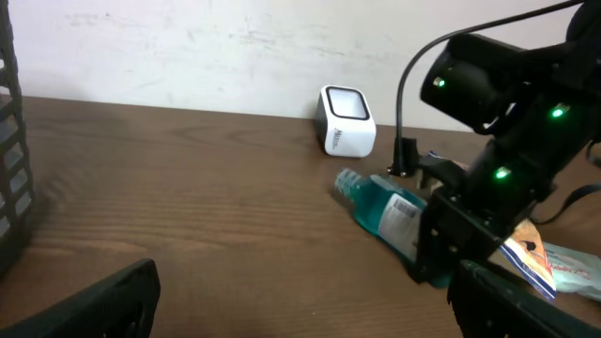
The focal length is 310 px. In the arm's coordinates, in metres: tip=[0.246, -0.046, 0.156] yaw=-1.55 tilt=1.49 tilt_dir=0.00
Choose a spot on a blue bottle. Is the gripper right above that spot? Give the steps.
Blue bottle: at (380, 207)
Going straight down, the gripper lands: below the picture
Error right in the picture ≈ 0.117 m
Error up in the picture ≈ 0.219 m
Picture right, in the arm's axes = (cos(yaw), sin(yaw)) = (cos(-1.55), sin(-1.55)) = (0.021, -1.000)
Picture up, in the arm's axes = (-sin(yaw), cos(yaw)) = (1.000, 0.021)
Move = error right × picture right + error up × picture up = 0.117 × (0.021, -1.000) + 0.219 × (1.000, 0.021) = (0.221, -0.112) m
New position = tip + move = (0.246, -0.046) + (0.221, -0.112) = (0.467, -0.158) m
Distance to move = √(0.221² + (-0.112)²) = 0.248 m
Lined up (within 0.02 m)? 0.248 ≥ 0.02, so no
